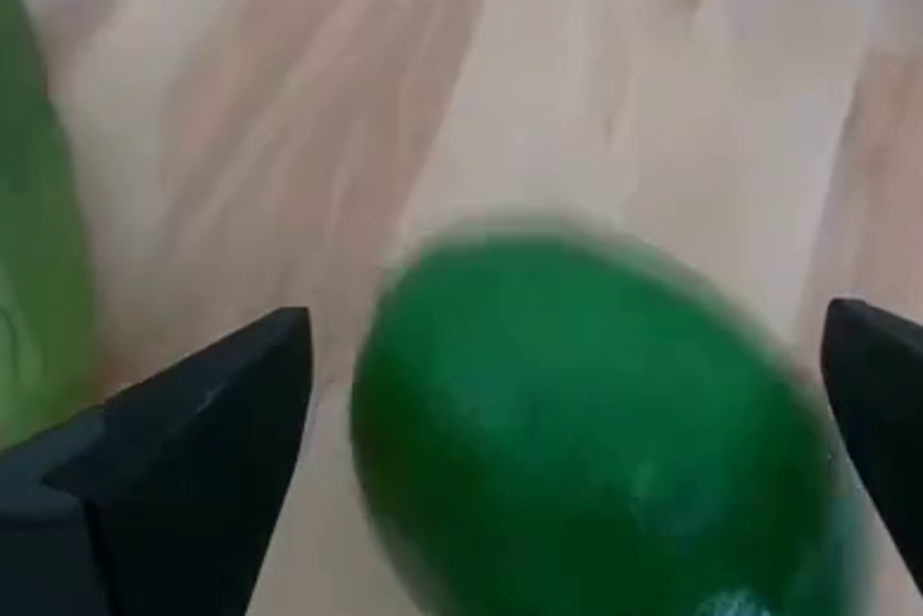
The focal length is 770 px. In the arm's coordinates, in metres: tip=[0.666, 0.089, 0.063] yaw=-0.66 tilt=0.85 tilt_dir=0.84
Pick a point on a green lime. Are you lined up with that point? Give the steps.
Green lime: pixel (591, 429)
Where the gripper would land if lowered straight down: (564, 336)
Gap right in the picture ≈ 0.003 m
Gap up in the picture ≈ -0.013 m
Picture right, in the arm's axes = (cos(yaw), sin(yaw)) = (cos(-0.66), sin(-0.66)) = (0.790, -0.613)
Picture up, in the arm's axes = (-sin(yaw), cos(yaw)) = (0.613, 0.790)
Move = gap right × picture right + gap up × picture up = 0.003 × (0.790, -0.613) + (-0.013) × (0.613, 0.790) = (-0.006, -0.012) m
New position = tip + move = (0.666, 0.089) + (-0.006, -0.012) = (0.660, 0.077) m
Length of the move = √((-0.006)² + (-0.012)²) = 0.013 m
Lined up (within 0.02 m)? 0.013 < 0.02, so yes
